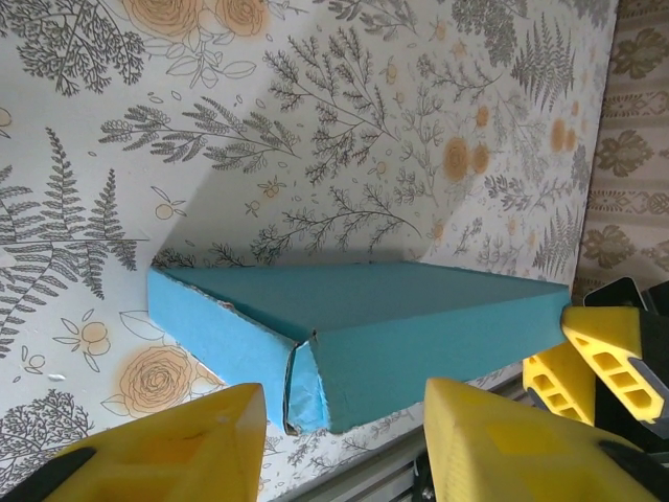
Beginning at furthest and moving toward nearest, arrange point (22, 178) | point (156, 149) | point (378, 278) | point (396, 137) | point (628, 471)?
point (396, 137) → point (378, 278) → point (156, 149) → point (22, 178) → point (628, 471)

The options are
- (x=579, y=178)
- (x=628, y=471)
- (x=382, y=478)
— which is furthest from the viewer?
(x=579, y=178)

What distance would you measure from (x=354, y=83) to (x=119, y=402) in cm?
23.8

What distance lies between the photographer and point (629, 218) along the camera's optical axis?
0.600 m

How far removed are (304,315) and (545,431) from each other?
0.081 metres

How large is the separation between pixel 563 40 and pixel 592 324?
398mm

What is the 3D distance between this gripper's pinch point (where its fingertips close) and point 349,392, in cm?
2.7

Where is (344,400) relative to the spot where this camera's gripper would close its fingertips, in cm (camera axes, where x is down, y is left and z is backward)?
(0.9, 0.0, -2.4)

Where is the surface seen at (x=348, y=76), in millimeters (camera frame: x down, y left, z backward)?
(-116, -7, -270)

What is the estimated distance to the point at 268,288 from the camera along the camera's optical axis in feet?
0.593

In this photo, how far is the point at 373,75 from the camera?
0.935 feet

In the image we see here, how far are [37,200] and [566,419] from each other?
8.00 inches

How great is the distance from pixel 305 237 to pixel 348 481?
8.50 inches

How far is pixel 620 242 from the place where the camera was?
61.0cm

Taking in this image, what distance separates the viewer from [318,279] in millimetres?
215

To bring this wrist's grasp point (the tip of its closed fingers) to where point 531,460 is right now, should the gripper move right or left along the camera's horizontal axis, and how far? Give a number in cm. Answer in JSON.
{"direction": "right", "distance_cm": 2.7}

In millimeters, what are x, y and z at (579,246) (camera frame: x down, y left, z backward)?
(-9, -389, -651)

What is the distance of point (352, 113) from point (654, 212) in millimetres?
535

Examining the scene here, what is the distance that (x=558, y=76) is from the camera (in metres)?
0.472

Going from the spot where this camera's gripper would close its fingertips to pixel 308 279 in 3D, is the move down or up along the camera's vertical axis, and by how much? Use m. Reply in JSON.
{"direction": "up", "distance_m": 0.020}

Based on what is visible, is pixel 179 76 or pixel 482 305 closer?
pixel 482 305

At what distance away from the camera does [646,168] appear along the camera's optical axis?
58.2cm

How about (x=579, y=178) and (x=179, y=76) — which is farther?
(x=579, y=178)

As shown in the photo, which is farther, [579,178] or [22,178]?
[579,178]

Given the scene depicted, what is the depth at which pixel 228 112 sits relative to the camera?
0.724 feet

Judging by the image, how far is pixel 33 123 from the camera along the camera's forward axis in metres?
0.167

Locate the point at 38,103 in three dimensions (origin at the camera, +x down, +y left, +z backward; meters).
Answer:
(-0.062, 0.124, -0.167)
